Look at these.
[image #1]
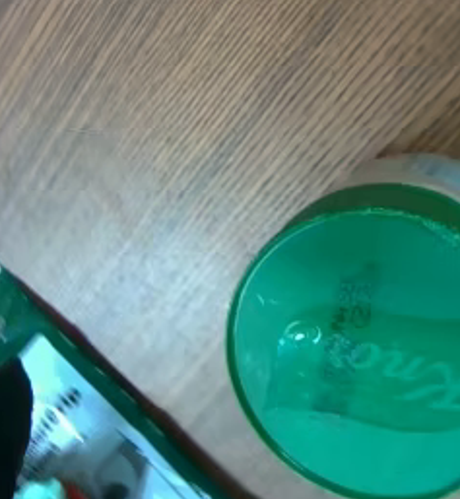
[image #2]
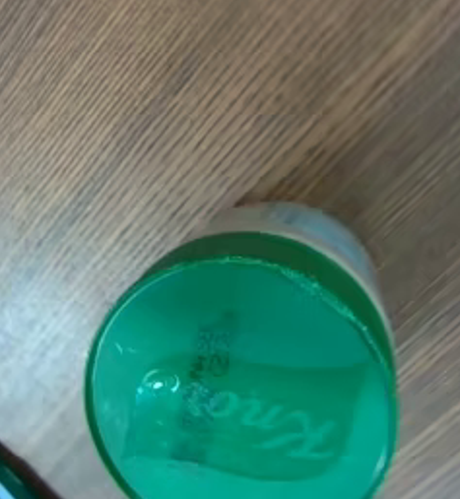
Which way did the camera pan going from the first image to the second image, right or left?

right

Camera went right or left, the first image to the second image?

right

